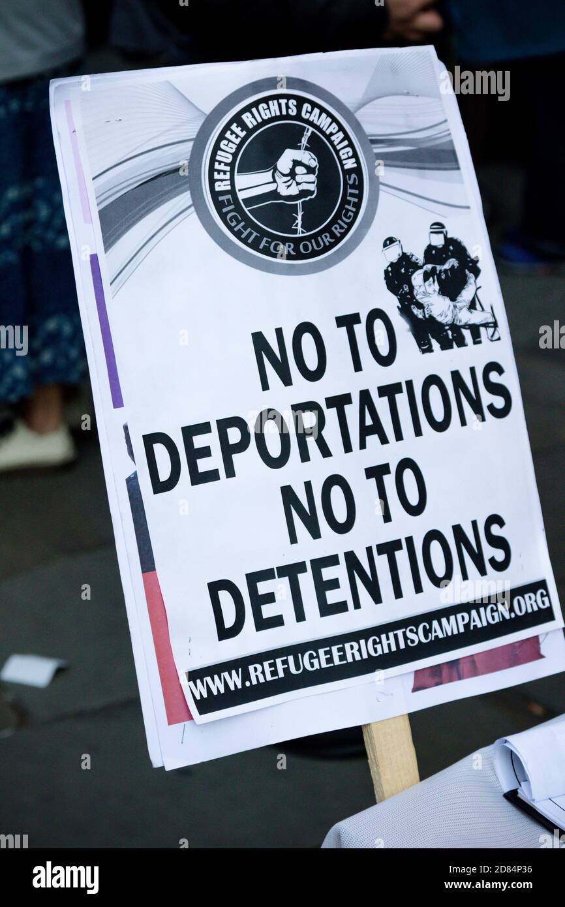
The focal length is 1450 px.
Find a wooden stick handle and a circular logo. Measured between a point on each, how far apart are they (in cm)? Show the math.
Wooden stick handle: pixel (391, 755), depth ≈ 97.7 cm
Circular logo: pixel (283, 176), depth ≈ 97.6 cm
Gap in the image plane ≈ 39.7 cm
Depth gap = 97.7 − 97.6 = 0.1 cm
Total distance = √(gap in the image plane² + depth gap²) = √(39.7² + 0.1²) = 39.7 cm
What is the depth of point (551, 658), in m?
1.024
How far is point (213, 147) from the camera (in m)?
0.959
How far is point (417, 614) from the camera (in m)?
0.982
